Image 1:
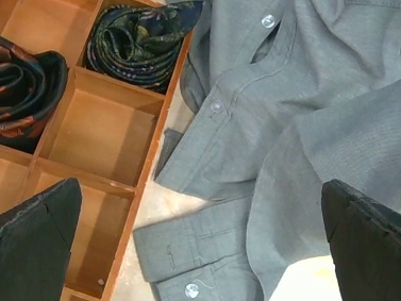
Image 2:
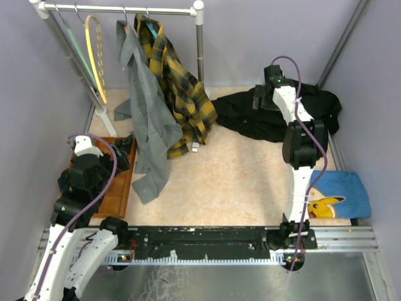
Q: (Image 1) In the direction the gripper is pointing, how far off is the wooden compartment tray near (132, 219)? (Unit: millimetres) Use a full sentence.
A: For the fingertips to be even with the wooden compartment tray near (132, 219), the arm must advance 80 millimetres.
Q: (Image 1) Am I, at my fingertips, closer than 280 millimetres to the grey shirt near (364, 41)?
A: Yes
